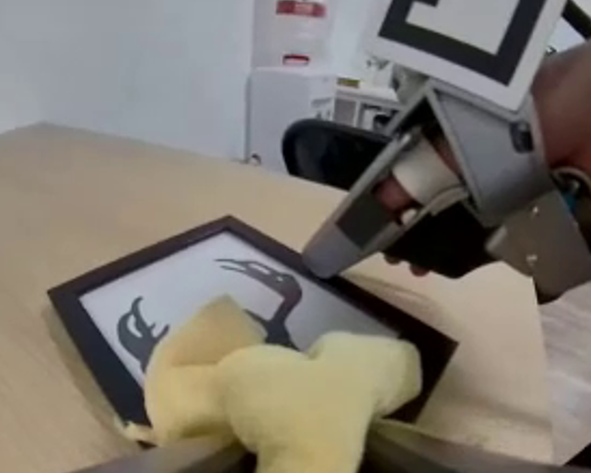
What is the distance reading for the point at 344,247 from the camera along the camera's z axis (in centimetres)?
17.2

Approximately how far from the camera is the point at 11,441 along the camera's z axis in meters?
0.10

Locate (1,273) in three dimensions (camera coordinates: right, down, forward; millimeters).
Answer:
(-229, 23, 200)

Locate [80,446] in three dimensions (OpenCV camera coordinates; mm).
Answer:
(-95, 90, 110)

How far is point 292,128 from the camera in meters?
0.68

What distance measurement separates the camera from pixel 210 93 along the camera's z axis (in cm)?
116.3

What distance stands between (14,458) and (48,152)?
519 millimetres

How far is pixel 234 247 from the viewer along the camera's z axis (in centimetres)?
24.1

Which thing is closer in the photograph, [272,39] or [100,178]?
[100,178]

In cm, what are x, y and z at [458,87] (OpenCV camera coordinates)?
(5.6, -5.3, 10.4)

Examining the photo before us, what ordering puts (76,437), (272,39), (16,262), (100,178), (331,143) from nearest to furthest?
(76,437), (16,262), (100,178), (331,143), (272,39)

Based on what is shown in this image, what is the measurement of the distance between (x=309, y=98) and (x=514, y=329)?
1.22m

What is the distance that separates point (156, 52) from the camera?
0.90m

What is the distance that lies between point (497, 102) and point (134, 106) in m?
1.04

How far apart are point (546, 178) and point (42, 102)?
0.95 m

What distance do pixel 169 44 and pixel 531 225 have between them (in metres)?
1.12

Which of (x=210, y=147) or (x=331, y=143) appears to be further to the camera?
(x=210, y=147)

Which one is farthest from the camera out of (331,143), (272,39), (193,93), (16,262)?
(272,39)

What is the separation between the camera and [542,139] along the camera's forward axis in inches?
4.16

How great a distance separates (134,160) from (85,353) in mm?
351

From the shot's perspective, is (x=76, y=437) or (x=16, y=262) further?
(x=16, y=262)

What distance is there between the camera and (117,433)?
0.12 m

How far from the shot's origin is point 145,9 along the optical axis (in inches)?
31.82
